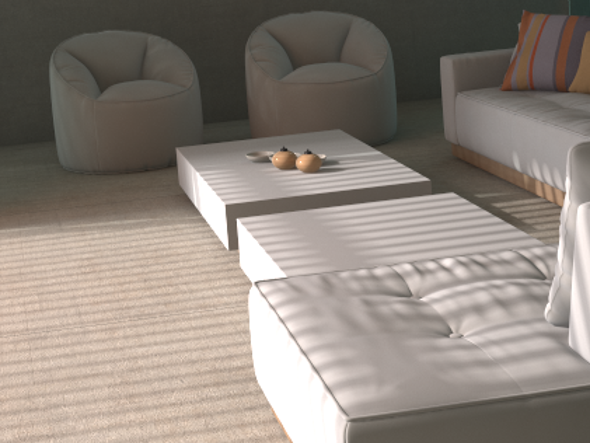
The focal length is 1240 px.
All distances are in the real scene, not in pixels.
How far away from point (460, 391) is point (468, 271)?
2.60 ft

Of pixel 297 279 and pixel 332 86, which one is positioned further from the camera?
pixel 332 86

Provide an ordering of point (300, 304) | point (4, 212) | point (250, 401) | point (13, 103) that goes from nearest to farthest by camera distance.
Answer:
point (300, 304) → point (250, 401) → point (4, 212) → point (13, 103)

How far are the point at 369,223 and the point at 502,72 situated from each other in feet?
7.83

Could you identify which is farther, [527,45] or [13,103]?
[13,103]

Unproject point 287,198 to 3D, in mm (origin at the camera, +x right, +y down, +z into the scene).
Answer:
(-31, -99, 5272)

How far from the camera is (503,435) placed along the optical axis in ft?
9.08

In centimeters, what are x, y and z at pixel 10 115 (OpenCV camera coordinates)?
(-197, -72, 844)

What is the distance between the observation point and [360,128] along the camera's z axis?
24.3 feet

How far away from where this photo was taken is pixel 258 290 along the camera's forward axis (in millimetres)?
3511

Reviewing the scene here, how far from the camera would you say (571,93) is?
6347mm

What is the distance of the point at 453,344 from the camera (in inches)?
120

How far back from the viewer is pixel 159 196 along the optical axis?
259 inches

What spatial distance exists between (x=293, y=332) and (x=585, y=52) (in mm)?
3665

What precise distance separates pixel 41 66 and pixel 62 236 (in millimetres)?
2844

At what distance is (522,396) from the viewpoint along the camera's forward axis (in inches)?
109

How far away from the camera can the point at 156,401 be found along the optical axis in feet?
12.6

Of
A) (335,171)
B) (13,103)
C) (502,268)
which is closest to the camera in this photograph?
(502,268)

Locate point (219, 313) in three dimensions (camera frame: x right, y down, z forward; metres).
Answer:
(-0.28, 0.33, 4.62)

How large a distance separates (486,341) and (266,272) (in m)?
1.53

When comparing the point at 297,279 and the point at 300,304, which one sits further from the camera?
the point at 297,279

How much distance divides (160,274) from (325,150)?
1378mm

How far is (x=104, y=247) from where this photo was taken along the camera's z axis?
5.64 meters
